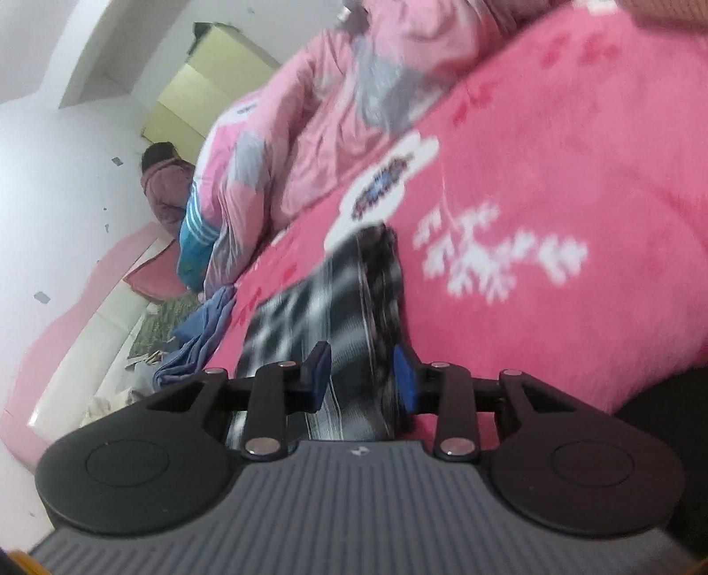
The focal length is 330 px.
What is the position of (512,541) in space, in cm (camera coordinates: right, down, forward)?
(2.1, 3.8, 3.2)

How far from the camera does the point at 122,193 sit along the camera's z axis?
4.881ft

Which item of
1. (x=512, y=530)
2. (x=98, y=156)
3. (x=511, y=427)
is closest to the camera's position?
(x=512, y=530)

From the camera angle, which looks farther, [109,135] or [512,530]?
[109,135]

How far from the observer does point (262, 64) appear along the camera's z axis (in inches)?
72.68

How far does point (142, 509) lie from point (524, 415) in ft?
0.254

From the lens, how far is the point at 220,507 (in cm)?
3.8

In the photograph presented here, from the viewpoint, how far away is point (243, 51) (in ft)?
5.884

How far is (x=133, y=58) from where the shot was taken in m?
2.036

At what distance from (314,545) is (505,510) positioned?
0.029 meters

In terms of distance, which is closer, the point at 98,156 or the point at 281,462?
the point at 281,462

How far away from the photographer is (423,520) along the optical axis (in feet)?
0.127

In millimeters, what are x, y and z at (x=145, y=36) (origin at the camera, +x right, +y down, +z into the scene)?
(-2100, -2337, 1999)

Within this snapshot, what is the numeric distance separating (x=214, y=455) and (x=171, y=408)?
3.1 centimetres

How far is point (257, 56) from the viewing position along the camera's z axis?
182.0 cm

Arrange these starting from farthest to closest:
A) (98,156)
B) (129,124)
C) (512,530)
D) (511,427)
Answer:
(129,124)
(98,156)
(511,427)
(512,530)

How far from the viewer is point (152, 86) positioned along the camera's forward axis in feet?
6.893

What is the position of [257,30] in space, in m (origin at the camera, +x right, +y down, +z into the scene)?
(-0.740, -1.741, 1.752)

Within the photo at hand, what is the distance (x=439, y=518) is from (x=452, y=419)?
29 millimetres

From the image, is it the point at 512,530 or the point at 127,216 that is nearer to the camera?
the point at 512,530

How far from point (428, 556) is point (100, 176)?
2.151 m

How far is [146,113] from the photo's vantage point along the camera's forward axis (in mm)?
1931
